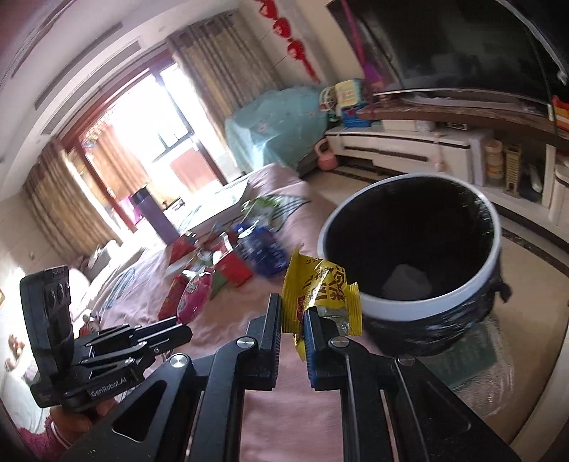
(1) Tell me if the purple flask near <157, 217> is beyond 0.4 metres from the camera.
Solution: Yes
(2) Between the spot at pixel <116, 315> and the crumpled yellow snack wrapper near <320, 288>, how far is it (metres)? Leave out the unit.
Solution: 0.61
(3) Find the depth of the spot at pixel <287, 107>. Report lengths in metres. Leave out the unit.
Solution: 1.58
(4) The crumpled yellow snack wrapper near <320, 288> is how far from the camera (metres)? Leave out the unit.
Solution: 0.12
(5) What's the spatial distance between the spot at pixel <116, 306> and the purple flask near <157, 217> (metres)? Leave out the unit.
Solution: 0.30
